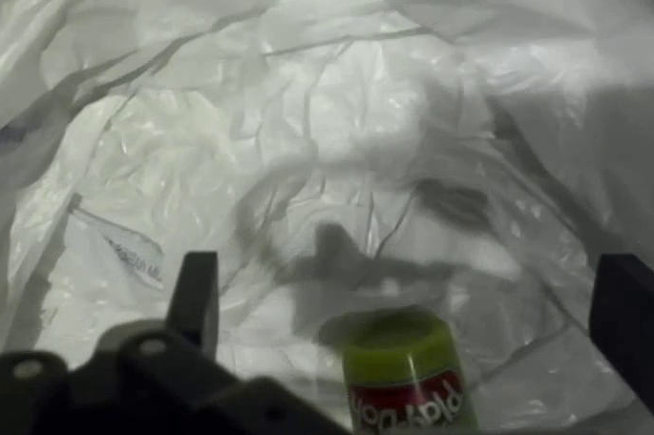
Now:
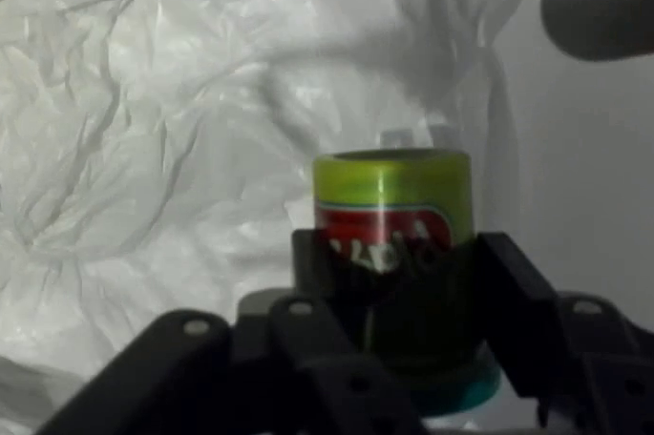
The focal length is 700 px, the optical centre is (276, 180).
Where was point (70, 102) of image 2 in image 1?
[256, 160]
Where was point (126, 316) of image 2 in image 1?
hidden
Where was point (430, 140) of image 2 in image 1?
out of view
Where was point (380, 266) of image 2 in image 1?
moved
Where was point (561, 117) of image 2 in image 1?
out of view
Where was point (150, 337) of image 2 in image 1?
on the gripper
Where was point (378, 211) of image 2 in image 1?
moved
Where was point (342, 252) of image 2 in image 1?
moved
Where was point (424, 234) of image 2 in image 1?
moved
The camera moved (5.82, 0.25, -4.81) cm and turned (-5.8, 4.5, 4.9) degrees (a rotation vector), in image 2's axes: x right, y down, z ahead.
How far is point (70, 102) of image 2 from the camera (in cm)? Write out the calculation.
In image 1: (256, 160)
Lens distortion: small
With the camera's turn undone = (256, 160) rotated by (5.8, -4.5, -4.9) degrees = (196, 93)
Shift in x = 196 - 70 = 126 px
Pixels from centre = 196 - 276 = -80 px
Depth = (focal length * move right - pixels from centre * move ahead) / shift = (700 * 5.82 - (-80) * (-4.81)) / 126 = (4074 - 384.8) / 126 = 3689.2 / 126 = 29.3 cm
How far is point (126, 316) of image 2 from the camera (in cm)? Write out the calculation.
In image 1: hidden, so can't triangulate
Depth by eye: about 32.8 cm
